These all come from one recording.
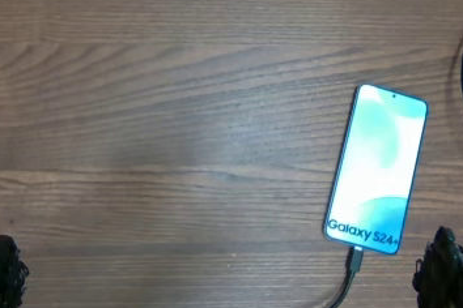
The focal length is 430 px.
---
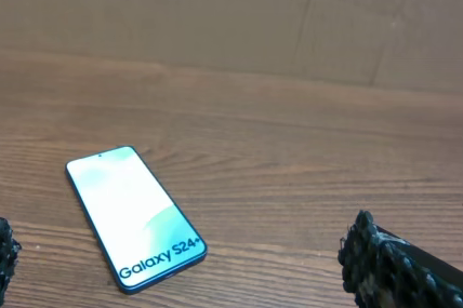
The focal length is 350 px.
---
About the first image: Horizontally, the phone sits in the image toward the right.
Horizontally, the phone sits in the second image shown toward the left.
